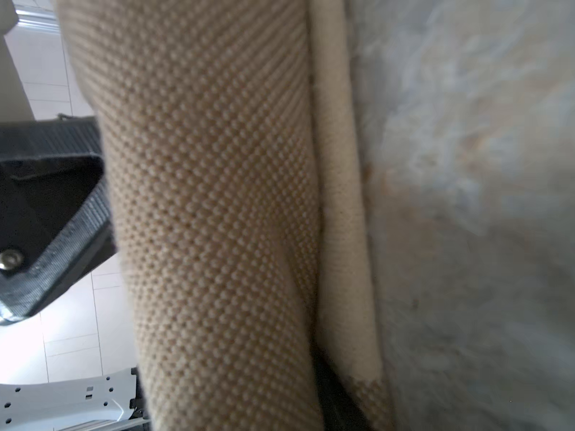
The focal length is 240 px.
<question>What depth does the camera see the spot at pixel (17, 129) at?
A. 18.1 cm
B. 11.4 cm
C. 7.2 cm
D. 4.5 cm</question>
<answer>C</answer>
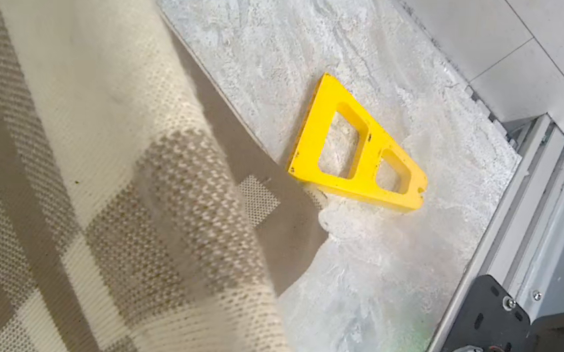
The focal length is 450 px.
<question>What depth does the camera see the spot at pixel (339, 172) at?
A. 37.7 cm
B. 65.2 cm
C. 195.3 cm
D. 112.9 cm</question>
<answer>A</answer>
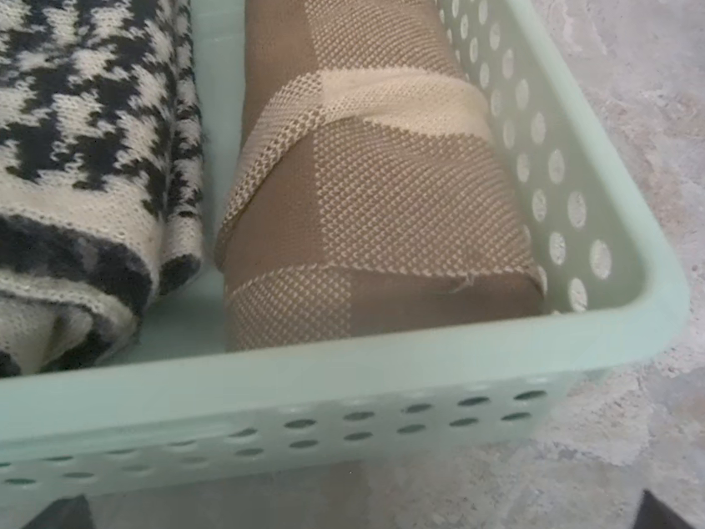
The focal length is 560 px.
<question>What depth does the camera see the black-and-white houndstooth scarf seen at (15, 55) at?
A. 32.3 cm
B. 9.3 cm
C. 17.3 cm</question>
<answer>C</answer>
